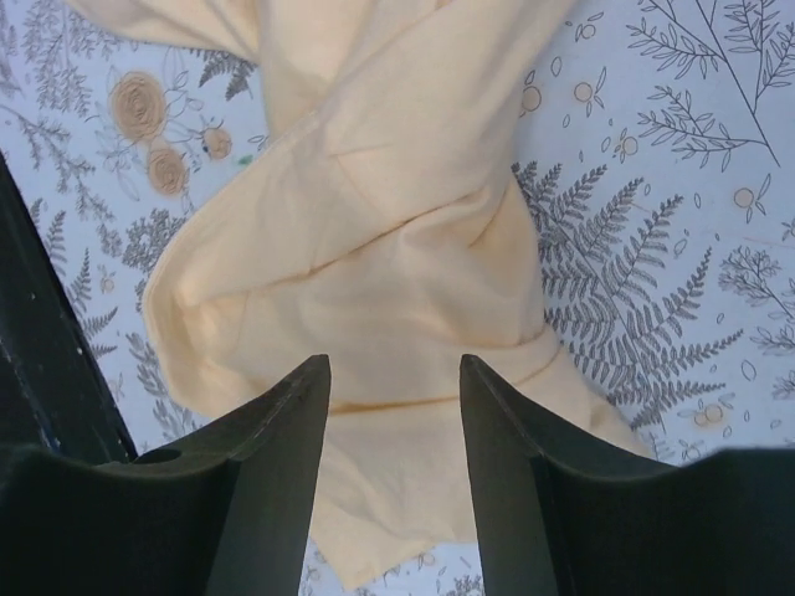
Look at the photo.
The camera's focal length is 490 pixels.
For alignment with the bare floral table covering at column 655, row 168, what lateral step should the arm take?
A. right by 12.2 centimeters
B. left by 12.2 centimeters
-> A
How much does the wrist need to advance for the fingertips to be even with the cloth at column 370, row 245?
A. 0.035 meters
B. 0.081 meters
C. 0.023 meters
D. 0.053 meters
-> B
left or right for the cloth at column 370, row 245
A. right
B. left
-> B
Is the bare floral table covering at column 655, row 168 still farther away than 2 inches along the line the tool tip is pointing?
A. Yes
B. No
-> A
